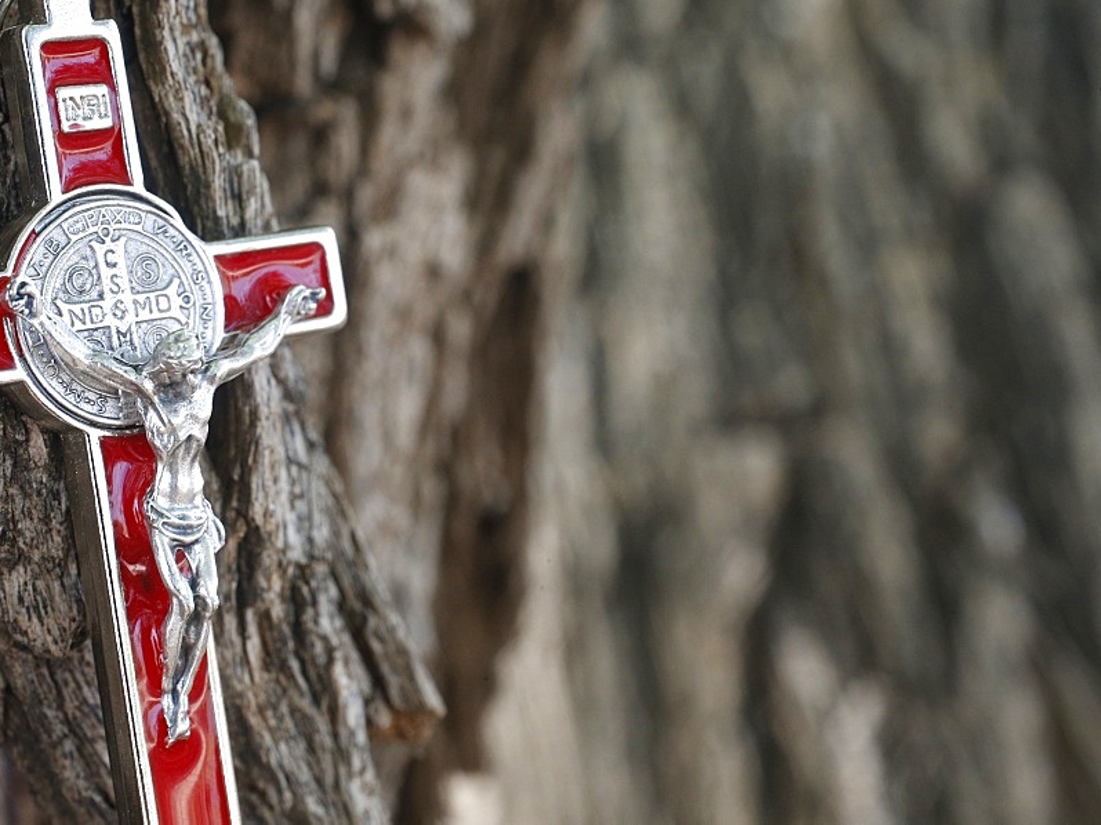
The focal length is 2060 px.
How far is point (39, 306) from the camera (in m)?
0.17
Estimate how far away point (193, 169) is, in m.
0.19
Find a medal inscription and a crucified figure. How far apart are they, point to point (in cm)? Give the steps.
Medal inscription: at (115, 298), depth ≈ 17.1 cm
Crucified figure: at (178, 460), depth ≈ 17.2 cm
Difference in the image plane ≈ 1.4 cm
Depth difference = 17.2 - 17.1 = 0.1 cm
Total distance = sqrt(difference in the image plane^2 + depth difference^2) = sqrt(1.4^2 + 0.1^2) = 1.4 cm
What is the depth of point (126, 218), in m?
0.17
